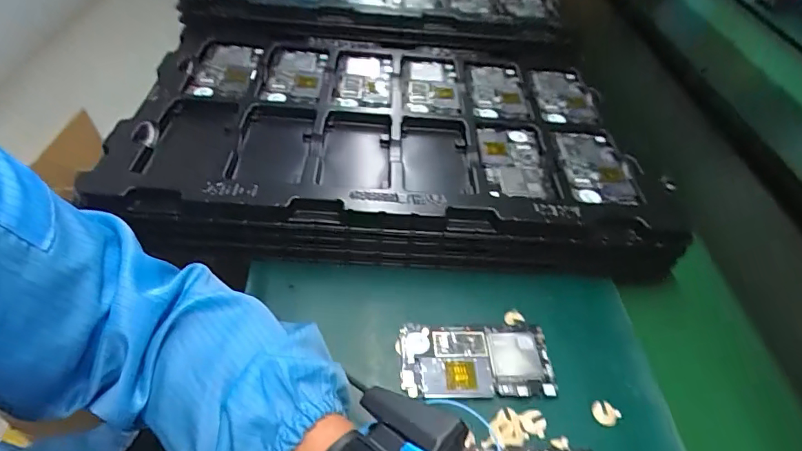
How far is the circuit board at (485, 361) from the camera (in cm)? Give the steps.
Endpoints: (399, 361), (550, 361)
Actual size ~ 12.6 cm
Size in pixels = 550 - 399 = 151 px
Focal length ~ 480 px
Depth = focal length * actual size / size in pixels = 480 * 12.6 / 151 = 40.1 cm
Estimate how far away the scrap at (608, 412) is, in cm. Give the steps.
Endpoints: (592, 403), (617, 423)
Actual size ~ 2.5 cm
Size in pixels = sqrt((617 - 592)**2 + (423 - 403)**2) = 32 px
Depth = focal length * actual size / size in pixels = 480 * 2.5 / 32 = 37.5 cm
